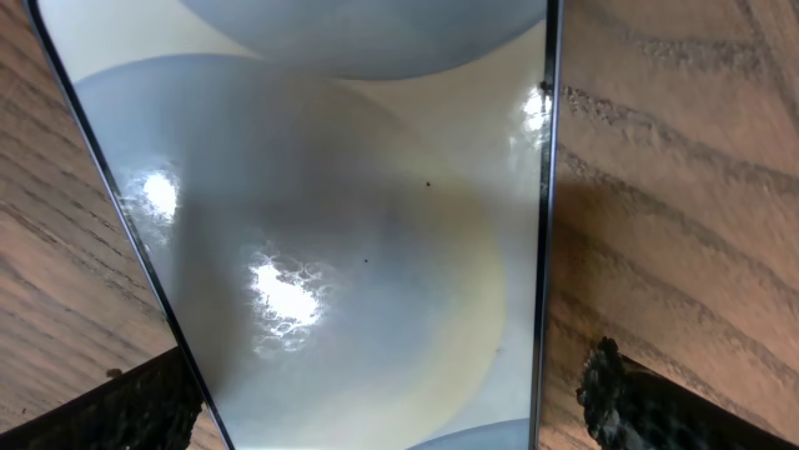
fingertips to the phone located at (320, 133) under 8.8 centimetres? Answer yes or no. Yes
